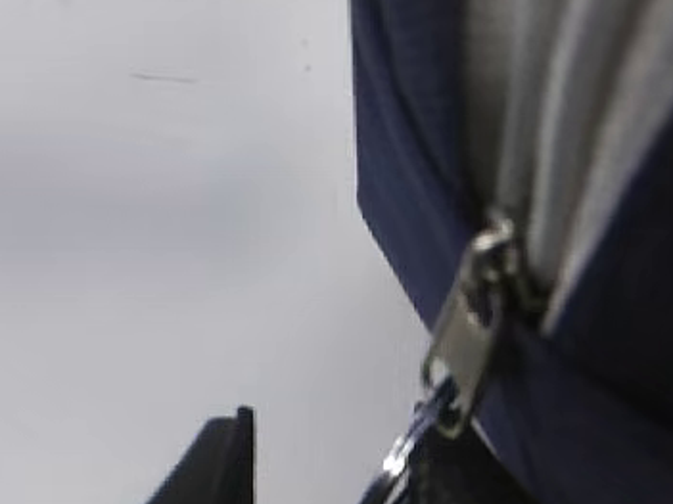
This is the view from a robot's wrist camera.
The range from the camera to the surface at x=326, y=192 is 20.8 centimeters.
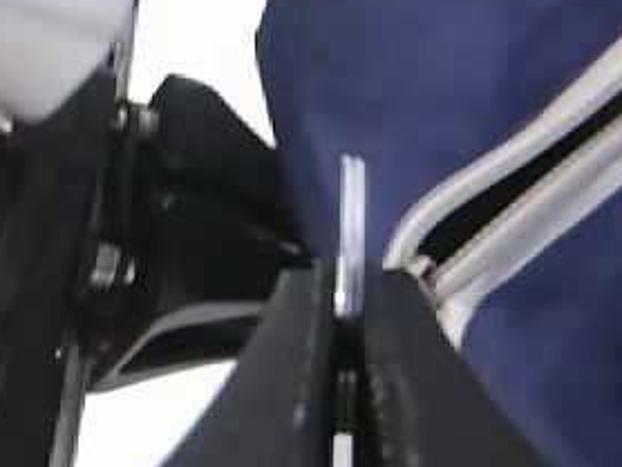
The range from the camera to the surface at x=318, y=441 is 9.0 centimeters.
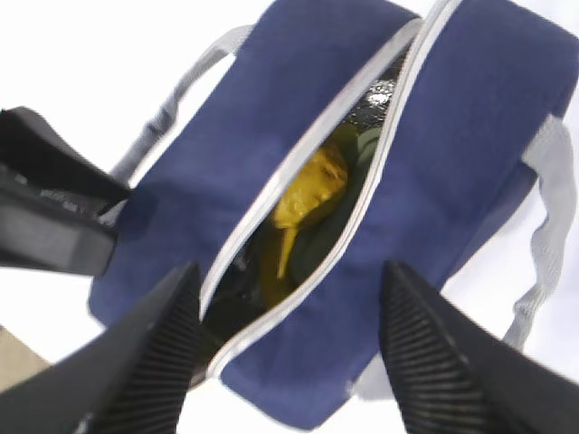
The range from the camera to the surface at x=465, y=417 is 6.8 centimeters.
